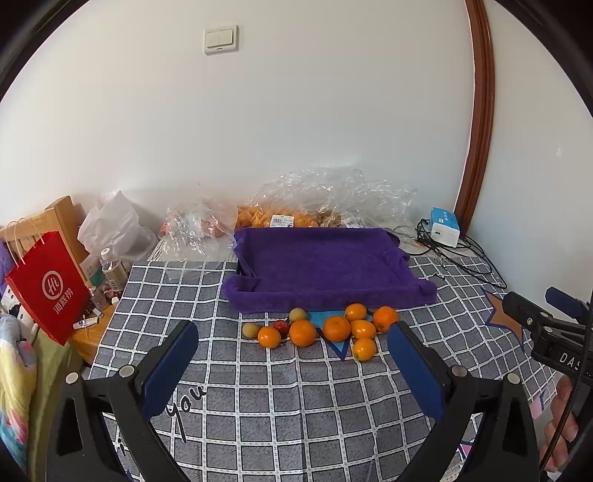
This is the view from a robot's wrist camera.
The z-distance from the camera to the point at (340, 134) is 54.1 cm.
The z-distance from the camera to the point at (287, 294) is 34.9 cm.
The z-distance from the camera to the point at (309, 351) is 30.5 cm.
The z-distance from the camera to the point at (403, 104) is 48.3 cm.
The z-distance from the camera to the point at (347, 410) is 23.0 cm.
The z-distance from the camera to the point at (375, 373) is 27.1 cm.
